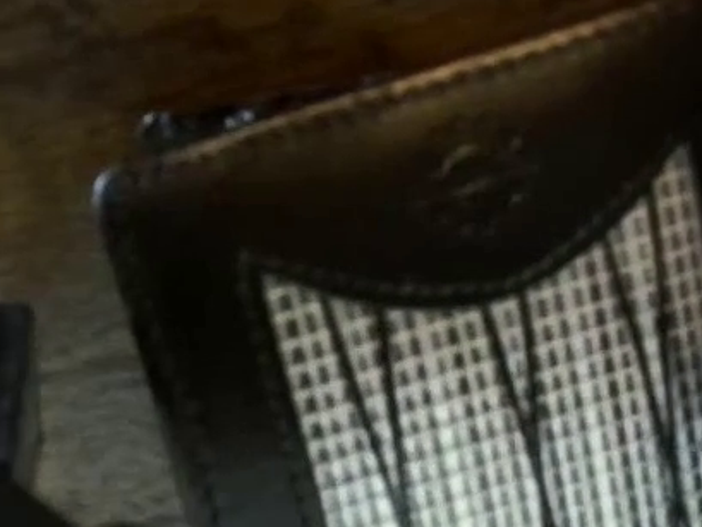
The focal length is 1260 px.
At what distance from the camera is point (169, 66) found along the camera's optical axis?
171 mm

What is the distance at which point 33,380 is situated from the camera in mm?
140

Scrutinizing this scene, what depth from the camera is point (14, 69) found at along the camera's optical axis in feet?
0.547

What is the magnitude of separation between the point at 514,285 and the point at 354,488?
0.106ft

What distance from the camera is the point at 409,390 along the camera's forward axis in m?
0.161

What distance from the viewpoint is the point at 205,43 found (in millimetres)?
171

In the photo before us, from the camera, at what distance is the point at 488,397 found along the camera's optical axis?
0.538 ft

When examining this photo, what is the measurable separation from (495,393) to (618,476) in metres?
0.021

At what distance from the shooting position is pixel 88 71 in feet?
0.554

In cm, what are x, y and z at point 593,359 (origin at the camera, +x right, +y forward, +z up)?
(3.0, 16.7, -1.2)

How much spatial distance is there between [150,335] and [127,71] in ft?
0.130

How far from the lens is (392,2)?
0.174m

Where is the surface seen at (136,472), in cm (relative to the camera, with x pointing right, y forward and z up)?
(-3.3, 18.9, -3.2)

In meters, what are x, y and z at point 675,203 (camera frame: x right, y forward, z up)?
(0.039, 0.165, 0.008)

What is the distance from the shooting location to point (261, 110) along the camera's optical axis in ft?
0.551

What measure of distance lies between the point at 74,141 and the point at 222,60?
0.92 inches
